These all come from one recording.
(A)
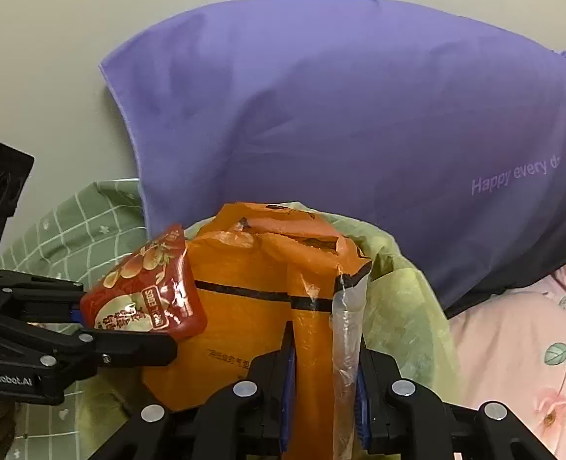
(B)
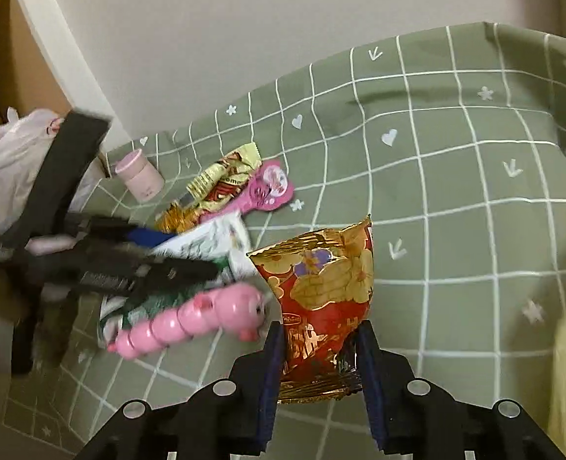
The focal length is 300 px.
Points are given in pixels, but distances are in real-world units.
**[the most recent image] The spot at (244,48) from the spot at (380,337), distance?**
Close to 32.3cm.

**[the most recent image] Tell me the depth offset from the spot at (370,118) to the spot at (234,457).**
That's about -10.8cm.

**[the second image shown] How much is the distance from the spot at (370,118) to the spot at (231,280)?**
About 18.2cm apart.

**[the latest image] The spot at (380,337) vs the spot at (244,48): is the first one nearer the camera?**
yes

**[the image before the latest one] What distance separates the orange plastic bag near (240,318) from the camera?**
Close to 12.5cm.

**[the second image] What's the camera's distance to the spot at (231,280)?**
Roughly 22.2cm.

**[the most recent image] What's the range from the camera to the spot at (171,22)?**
It's about 29.4cm away.

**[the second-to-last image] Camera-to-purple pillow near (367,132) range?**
The purple pillow near (367,132) sits about 31.0cm away.

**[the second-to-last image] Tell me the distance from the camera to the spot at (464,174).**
About 37.5cm from the camera.

